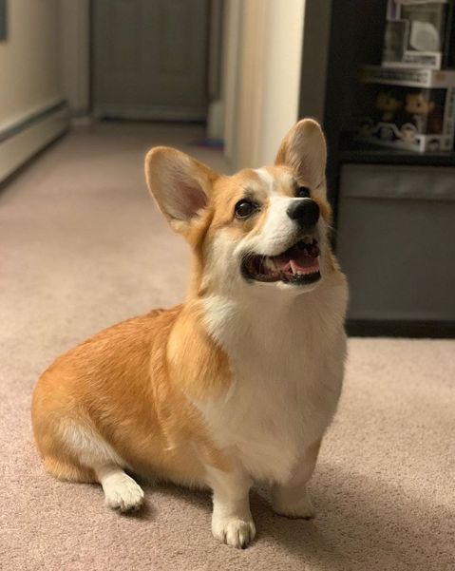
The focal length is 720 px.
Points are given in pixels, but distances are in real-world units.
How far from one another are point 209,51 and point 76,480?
525 cm

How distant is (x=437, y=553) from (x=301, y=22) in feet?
4.21

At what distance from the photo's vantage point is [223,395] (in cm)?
104

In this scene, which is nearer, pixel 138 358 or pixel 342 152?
pixel 138 358

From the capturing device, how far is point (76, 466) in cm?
123

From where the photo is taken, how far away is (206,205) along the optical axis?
43.9 inches

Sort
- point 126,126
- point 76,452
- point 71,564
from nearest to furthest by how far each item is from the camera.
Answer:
point 71,564 < point 76,452 < point 126,126

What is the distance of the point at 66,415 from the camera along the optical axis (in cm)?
121

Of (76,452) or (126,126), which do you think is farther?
(126,126)

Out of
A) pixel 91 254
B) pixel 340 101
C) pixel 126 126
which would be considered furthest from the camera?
pixel 126 126

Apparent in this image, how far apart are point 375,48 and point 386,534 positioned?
1.45 meters

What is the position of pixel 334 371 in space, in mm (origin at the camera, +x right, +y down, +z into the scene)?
(161, 128, 1080)

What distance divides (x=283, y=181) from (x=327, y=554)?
560 millimetres

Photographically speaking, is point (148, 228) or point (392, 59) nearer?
point (392, 59)

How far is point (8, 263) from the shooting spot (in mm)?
2428

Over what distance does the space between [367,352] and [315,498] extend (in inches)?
26.9

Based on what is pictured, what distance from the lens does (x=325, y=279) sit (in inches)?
40.9

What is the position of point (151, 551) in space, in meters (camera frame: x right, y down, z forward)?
(-0.11, 0.39, 1.07)

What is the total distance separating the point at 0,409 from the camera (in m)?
1.49

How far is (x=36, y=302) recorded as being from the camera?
209 centimetres

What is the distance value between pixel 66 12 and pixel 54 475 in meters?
5.10

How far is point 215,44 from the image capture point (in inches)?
230

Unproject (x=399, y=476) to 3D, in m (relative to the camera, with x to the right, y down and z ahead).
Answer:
(0.31, 0.35, 1.30)
